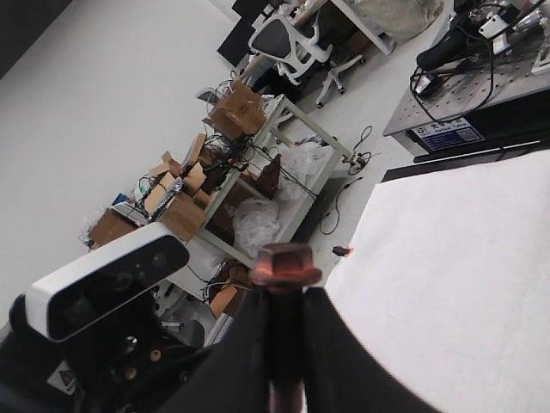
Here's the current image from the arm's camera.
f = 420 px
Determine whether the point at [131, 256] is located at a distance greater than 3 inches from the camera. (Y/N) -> Y
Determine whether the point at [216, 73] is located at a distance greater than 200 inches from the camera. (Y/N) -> N
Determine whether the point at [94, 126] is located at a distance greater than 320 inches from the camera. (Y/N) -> N
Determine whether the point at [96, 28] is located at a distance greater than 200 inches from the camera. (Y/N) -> N
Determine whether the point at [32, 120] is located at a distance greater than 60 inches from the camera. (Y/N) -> Y
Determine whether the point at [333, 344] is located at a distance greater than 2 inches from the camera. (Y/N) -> Y
